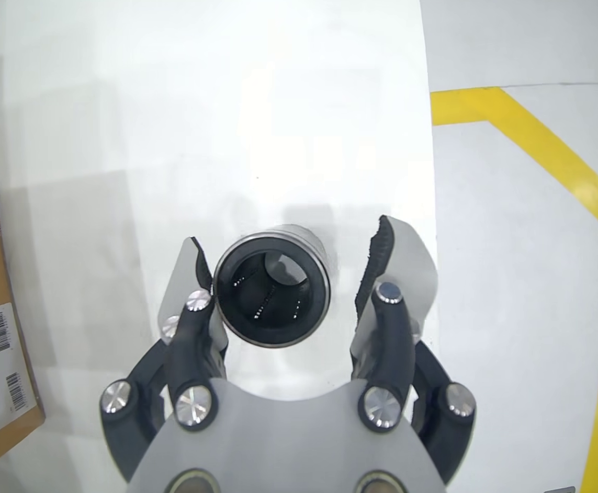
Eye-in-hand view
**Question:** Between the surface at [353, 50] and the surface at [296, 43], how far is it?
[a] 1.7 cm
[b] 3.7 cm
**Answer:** b

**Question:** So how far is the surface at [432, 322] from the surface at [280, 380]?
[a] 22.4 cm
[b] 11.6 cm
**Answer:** b

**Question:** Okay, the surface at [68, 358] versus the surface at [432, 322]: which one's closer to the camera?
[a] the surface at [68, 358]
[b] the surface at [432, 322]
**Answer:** b

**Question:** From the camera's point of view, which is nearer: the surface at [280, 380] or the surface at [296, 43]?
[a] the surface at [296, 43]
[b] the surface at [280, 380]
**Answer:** a

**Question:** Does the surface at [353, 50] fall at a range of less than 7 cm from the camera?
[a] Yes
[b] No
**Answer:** b

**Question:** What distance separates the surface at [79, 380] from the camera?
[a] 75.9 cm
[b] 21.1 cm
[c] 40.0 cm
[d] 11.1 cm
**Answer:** b

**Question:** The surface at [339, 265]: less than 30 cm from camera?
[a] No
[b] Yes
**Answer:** b

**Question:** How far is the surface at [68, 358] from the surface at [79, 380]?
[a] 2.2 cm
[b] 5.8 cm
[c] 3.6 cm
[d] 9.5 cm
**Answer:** a

